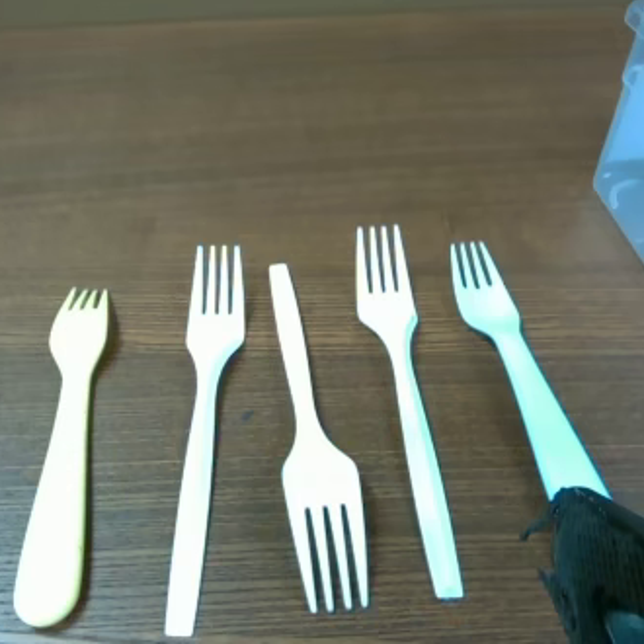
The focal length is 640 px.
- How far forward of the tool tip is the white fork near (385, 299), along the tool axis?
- 200 mm
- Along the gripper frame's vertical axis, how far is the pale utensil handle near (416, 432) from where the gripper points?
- down 88 mm
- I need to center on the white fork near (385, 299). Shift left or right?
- right
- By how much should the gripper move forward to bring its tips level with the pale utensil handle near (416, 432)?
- 132 mm
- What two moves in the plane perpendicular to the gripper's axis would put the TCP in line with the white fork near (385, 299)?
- right 62 mm, down 63 mm
